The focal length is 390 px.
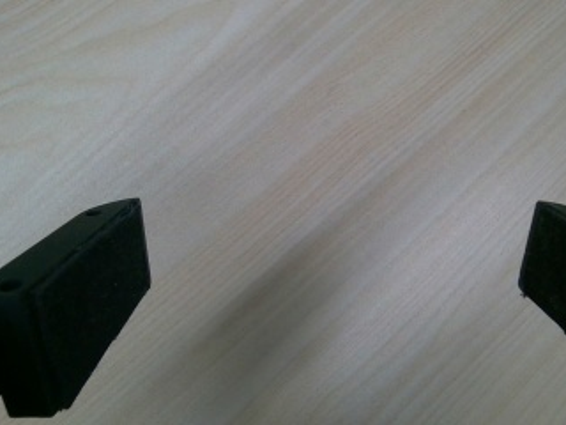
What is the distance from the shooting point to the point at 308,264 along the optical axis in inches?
6.13

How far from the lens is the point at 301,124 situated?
165 millimetres

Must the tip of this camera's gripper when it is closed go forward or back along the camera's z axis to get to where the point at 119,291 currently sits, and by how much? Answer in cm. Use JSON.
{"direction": "back", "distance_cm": 2.8}

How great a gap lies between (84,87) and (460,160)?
6.41 inches

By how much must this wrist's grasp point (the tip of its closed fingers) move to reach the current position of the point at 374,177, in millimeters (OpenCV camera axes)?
(22, -17, 53)

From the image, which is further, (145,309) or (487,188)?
(487,188)

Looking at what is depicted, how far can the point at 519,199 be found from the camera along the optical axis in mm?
169

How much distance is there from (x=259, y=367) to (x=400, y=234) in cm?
7.9

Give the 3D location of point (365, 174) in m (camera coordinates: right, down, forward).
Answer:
(0.036, -0.016, 0.164)

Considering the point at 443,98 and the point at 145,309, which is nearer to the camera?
the point at 145,309

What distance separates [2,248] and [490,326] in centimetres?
19.5

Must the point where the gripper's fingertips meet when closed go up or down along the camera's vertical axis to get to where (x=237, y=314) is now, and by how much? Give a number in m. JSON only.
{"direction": "down", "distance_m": 0.037}

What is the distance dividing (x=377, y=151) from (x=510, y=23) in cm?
10.0

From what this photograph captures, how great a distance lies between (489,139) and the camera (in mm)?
172

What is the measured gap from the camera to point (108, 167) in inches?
6.10

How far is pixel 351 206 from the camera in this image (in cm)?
16.1

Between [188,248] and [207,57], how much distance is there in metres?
0.08

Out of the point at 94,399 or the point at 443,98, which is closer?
the point at 94,399

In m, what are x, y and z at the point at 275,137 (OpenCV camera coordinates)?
(-0.003, -0.032, 0.163)

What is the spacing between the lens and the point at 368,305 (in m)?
0.15

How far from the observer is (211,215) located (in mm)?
156

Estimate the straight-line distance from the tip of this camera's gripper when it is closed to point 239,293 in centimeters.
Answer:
6.1

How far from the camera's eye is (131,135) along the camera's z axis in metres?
0.16

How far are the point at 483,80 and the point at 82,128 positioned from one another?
0.18 meters

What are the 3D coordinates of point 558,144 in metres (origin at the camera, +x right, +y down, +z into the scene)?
(0.132, -0.033, 0.175)
